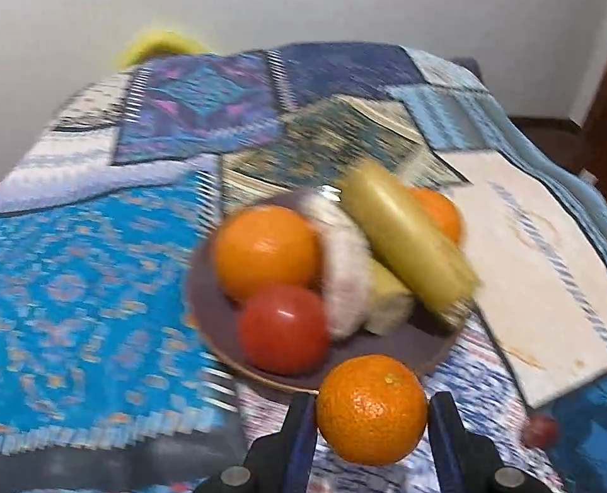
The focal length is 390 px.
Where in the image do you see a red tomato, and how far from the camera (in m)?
(284, 329), 0.192 m

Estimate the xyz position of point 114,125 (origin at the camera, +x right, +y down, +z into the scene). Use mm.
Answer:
(-234, -152, 419)

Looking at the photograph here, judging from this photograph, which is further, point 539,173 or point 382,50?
point 382,50

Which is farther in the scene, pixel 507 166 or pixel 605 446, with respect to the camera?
pixel 507 166

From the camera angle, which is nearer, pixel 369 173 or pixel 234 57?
pixel 369 173

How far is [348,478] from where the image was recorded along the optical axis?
0.175 m

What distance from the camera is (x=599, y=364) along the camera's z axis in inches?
8.45

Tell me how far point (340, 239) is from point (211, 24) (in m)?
1.187

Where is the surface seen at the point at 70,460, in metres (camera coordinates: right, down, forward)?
(-0.148, 0.117, 0.177)

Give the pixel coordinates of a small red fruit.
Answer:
(539, 432)

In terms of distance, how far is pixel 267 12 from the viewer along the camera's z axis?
44.10 inches

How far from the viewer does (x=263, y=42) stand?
1.193m

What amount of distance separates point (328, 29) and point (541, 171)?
1.077 meters

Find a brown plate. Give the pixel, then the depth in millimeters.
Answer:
(412,350), 218 millimeters

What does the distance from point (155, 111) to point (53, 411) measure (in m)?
0.363

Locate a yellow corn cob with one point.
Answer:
[404,238]

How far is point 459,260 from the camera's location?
0.206m

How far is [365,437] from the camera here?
104 millimetres

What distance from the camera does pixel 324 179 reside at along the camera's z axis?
1.190 feet

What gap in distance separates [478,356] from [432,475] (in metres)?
0.087

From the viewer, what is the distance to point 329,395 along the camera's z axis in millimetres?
114
